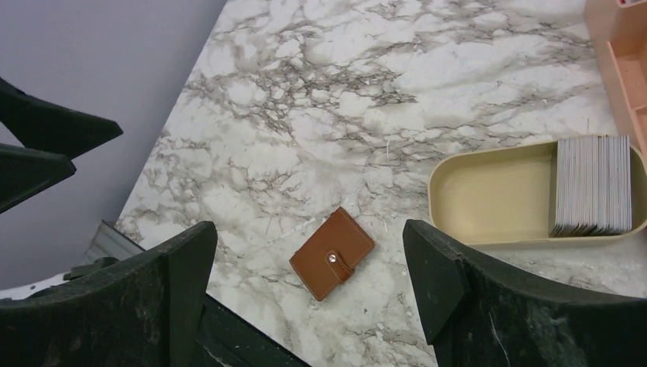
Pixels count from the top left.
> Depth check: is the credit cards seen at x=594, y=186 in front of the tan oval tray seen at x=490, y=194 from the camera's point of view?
Yes.
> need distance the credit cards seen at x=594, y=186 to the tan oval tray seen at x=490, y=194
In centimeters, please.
About 10.2 centimeters.
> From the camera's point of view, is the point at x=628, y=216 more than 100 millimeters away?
Yes.
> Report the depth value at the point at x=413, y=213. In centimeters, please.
About 41.7 centimeters.
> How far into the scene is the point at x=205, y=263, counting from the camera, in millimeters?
About 132 millimeters.
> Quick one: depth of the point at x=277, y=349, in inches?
About 17.5 inches.
